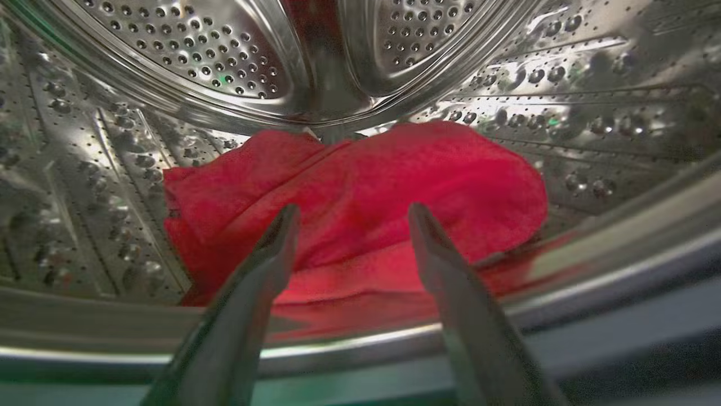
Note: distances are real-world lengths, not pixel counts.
Compute the norm of the vector from point [372, 84] to point [471, 60]. Reply in plain English.
Taking depth into account, point [372, 84] and point [471, 60] are 11.7 cm apart.
Compute the norm of the vector from point [501, 48] to point [388, 82]. Reply in plain English.
Taking depth into account, point [501, 48] and point [388, 82] are 12.9 cm apart.
Compute the norm of the vector from point [421, 58] to point [480, 44]. Reply in plain English.
Taking depth into account, point [421, 58] and point [480, 44] are 6.6 cm apart.
Need to know if point [501, 48] is further from the camera than point [388, 82]. Reply YES or NO.
NO
Can you tell how far point [461, 29] is from the camera? Reply in plain English.
From the lens, point [461, 29] is about 30.4 cm away.
depth from camera for point [372, 84]
Reply in plain English.
As far as I can tell, point [372, 84] is 34.9 cm from the camera.
Camera-to-point [471, 60] range? Reply in plain English.
From where the picture was taken, point [471, 60] is about 30.9 cm away.
In this picture, how far from the camera is point [480, 44]? Reply in plain English.
As far as I can tell, point [480, 44] is 30.0 cm from the camera.
